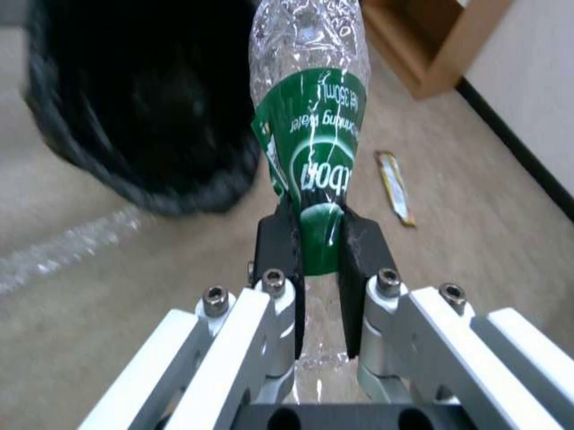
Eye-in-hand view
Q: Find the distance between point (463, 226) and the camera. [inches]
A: About 35.3 inches.
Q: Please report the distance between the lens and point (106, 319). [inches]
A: About 19.2 inches.
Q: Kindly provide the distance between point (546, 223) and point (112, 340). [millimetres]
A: About 1358 millimetres.
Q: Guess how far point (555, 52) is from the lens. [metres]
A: About 1.038 metres.
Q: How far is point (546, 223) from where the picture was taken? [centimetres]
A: About 104.8 centimetres.
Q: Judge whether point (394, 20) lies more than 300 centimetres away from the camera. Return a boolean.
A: False
